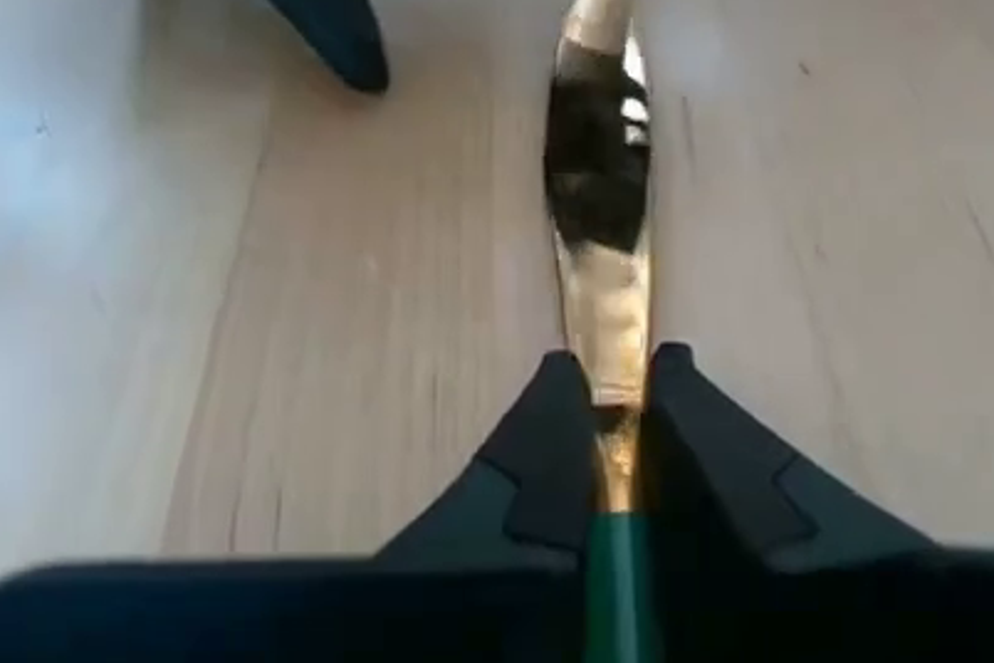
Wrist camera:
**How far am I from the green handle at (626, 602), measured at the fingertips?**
2.9 centimeters.

